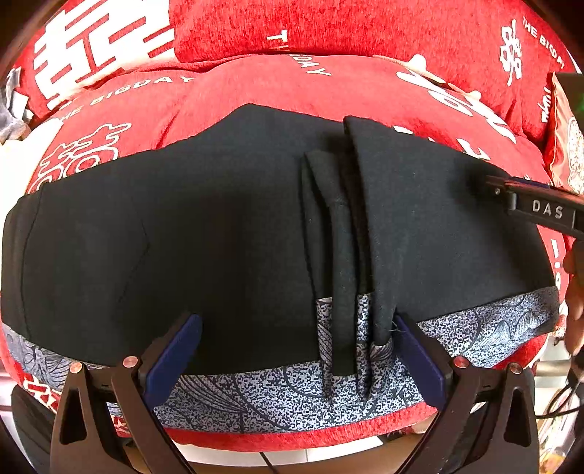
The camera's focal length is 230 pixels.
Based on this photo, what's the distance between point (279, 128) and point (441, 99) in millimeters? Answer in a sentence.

It comes to 348 millimetres.

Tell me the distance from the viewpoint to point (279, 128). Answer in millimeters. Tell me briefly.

136 millimetres or so.

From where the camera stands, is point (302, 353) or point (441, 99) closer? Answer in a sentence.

I'd say point (302, 353).

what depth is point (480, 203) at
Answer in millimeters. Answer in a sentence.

It's roughly 125 millimetres from the lens.

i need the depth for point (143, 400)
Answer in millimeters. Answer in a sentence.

The depth is 47 millimetres.

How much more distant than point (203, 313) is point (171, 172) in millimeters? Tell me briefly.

21 millimetres behind.

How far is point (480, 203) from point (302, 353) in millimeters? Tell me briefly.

164 millimetres or so.

